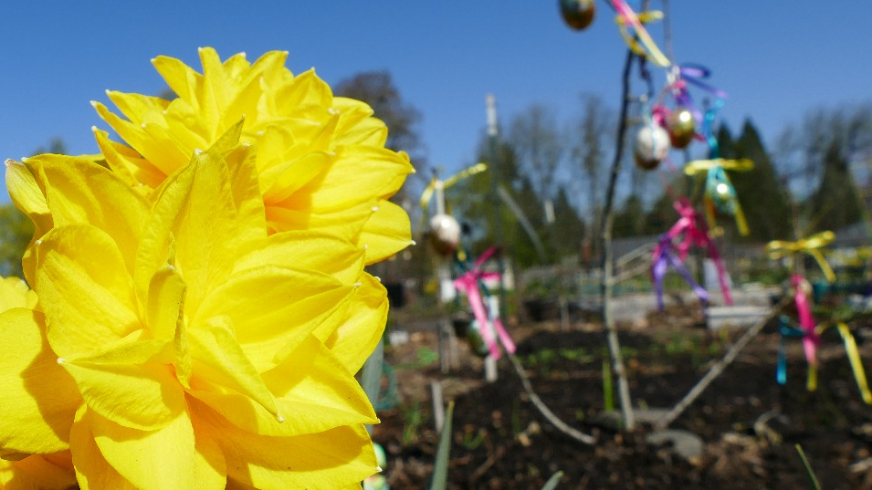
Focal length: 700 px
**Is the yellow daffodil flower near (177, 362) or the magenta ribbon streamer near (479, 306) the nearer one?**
the yellow daffodil flower

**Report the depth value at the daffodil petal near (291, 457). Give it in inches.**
~6.4 inches

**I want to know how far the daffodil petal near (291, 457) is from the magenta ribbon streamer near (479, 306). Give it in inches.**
~19.9 inches

